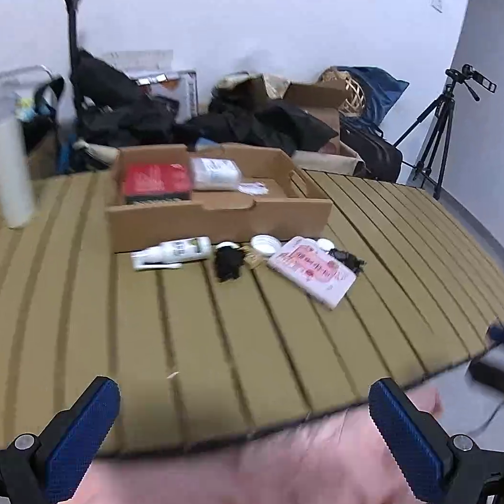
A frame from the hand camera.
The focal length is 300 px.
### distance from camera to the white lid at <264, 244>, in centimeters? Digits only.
39.2

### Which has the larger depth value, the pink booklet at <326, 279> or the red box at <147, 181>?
red box

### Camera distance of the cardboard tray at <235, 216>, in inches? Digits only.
14.6

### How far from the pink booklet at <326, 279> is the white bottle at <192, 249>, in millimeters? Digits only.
172

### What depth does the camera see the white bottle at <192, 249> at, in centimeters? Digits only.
35.8

